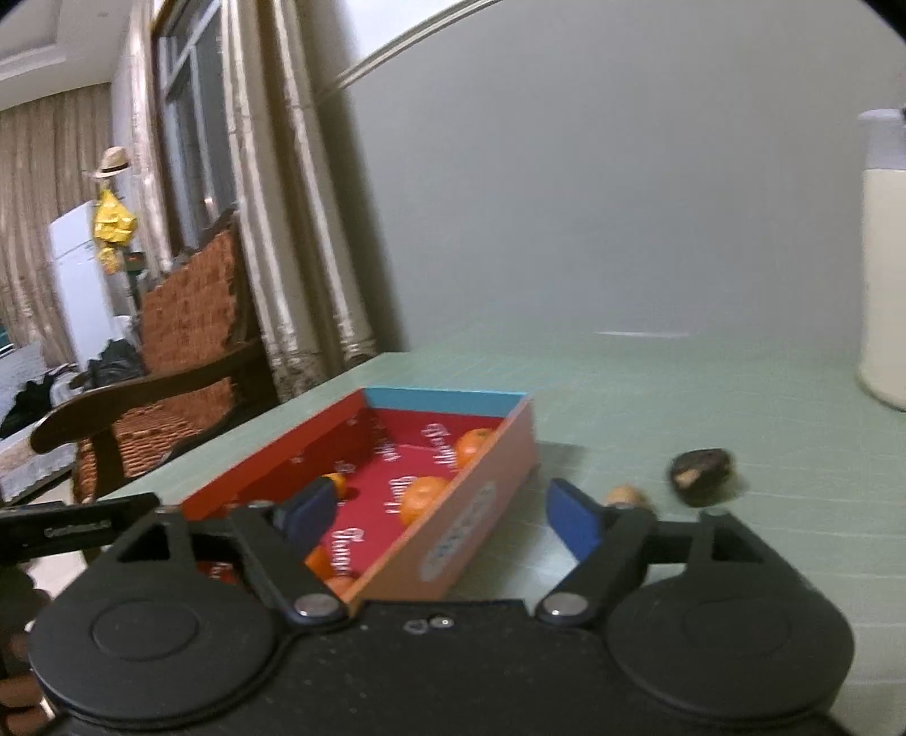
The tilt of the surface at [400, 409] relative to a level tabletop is 86 deg.
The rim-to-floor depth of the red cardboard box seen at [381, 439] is 55 mm.
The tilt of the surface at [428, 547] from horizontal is 88 deg.
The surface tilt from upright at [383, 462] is 89 deg.
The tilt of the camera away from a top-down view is 72 deg.
